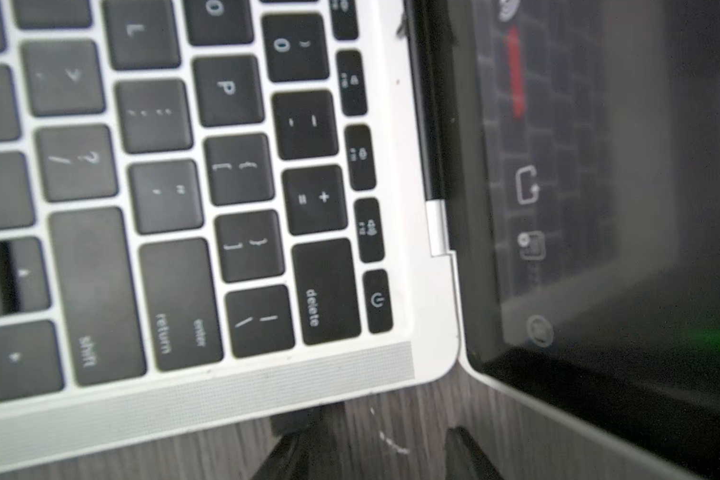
I need the distance from the fingertips to the receiver at (295, 419). Measure in cm.
roughly 2.7 centimetres
What's the hand-relative offset to the laptop at (198, 400)? Measure in cm.
5.0 centimetres left, 1.8 centimetres up and 0.2 centimetres back, gripper frame.
